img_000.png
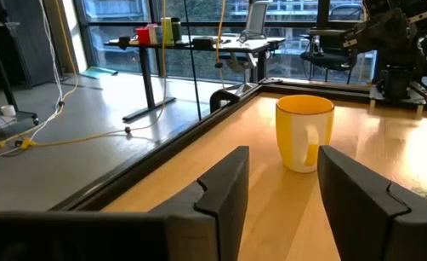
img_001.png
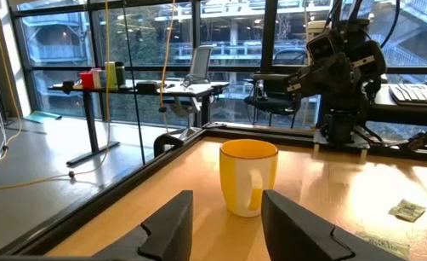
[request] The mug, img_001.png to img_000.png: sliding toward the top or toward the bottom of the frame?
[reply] Toward the top
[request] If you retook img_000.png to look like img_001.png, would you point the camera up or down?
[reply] Up
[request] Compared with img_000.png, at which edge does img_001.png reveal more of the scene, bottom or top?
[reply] Top
